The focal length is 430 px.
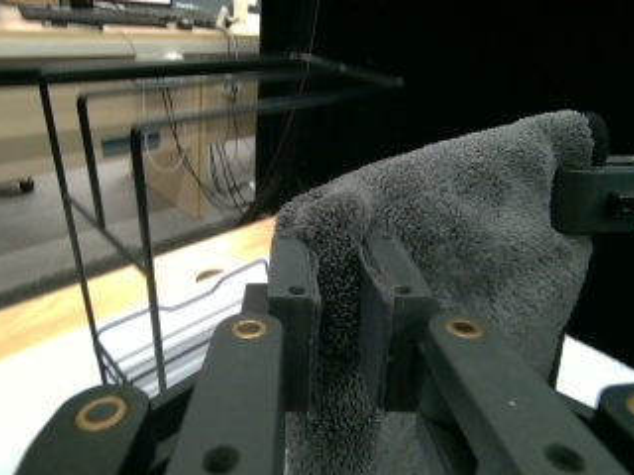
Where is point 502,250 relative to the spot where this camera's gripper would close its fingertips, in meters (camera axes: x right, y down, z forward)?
(0.062, -0.003, 0.040)

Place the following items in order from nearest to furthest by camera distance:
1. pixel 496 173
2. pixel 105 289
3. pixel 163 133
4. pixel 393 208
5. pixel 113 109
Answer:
pixel 393 208, pixel 496 173, pixel 105 289, pixel 113 109, pixel 163 133

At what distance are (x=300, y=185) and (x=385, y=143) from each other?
37.4cm

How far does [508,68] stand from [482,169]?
119.3 centimetres

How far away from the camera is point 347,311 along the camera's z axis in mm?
100

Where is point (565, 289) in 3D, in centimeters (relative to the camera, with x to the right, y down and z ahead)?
(9.4, 2.0, 17.0)

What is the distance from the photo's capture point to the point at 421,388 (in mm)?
78

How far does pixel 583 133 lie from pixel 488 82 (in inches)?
46.47

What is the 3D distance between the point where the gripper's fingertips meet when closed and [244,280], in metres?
0.420

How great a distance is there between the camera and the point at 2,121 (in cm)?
116.5

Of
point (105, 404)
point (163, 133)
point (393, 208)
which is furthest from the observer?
point (163, 133)

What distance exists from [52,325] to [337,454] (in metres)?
0.437

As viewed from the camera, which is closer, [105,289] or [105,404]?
[105,404]

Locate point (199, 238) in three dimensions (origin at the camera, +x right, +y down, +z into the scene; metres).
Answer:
(-0.478, 0.004, 1.711)

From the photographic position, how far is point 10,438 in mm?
307

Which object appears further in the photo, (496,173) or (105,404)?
(496,173)

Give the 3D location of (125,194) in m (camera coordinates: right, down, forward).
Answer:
(-0.880, -0.196, 1.920)

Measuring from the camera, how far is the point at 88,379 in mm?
362

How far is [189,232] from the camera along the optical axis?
5.700ft

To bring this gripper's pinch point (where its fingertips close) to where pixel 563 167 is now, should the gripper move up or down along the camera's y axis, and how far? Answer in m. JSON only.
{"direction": "up", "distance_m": 0.034}

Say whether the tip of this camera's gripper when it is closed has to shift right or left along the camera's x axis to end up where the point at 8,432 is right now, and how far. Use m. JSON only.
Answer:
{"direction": "left", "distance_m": 0.237}

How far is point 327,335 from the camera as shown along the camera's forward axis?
10.0cm

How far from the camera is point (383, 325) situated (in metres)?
0.081

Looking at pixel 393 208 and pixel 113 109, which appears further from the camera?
pixel 113 109

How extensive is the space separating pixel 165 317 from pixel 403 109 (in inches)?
46.79

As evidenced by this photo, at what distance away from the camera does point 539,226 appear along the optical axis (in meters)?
0.164

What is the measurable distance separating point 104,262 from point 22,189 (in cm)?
70.3
